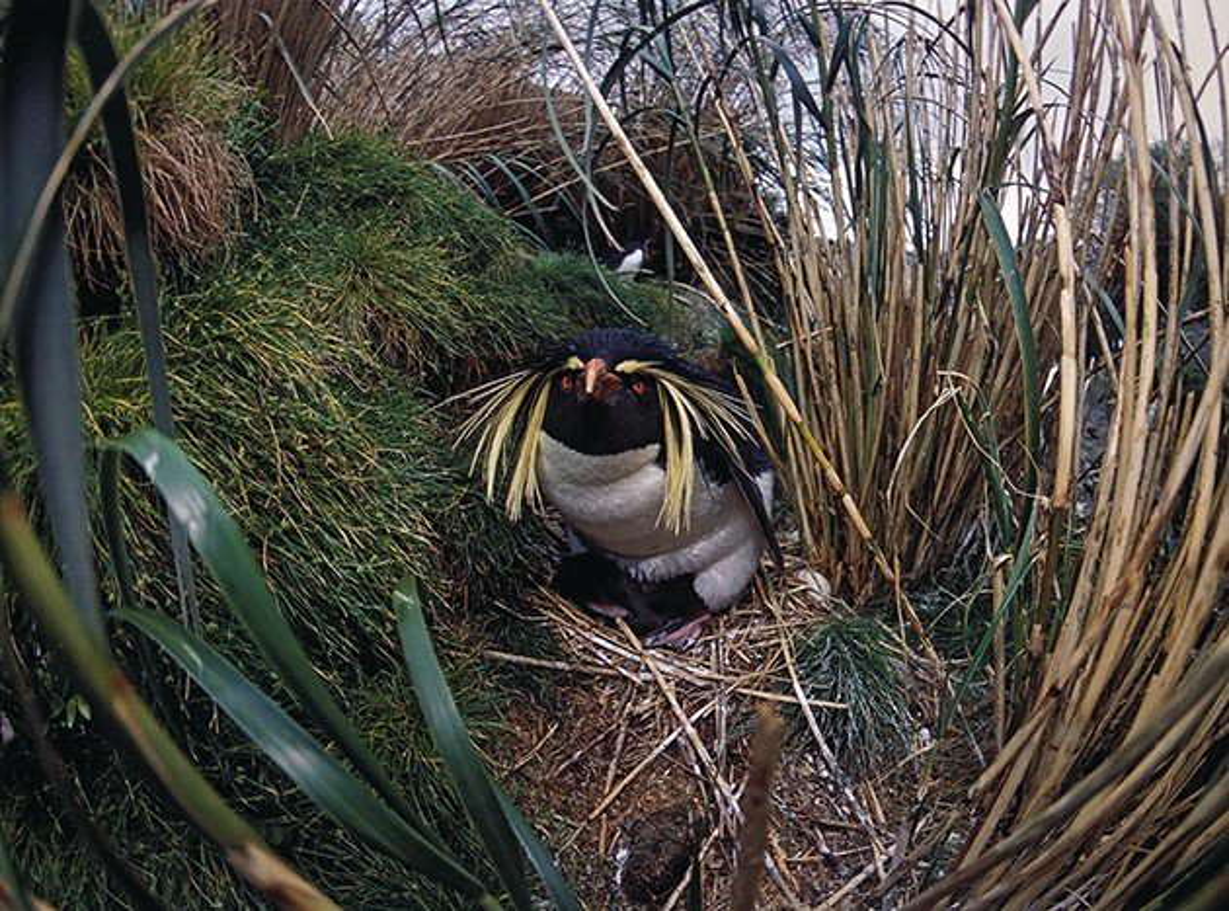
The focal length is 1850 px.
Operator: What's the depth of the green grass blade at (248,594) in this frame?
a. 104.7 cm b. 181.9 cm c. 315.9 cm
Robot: a
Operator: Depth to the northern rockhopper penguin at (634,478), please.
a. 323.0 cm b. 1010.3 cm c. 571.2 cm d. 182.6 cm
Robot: d
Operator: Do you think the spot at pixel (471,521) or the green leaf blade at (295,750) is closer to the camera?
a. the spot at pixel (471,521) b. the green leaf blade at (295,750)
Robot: b
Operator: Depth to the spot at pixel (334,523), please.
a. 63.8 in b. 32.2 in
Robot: a
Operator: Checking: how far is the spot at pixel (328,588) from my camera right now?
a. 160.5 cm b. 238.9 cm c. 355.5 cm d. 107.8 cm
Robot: a
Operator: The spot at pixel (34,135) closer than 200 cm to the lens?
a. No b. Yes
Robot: b
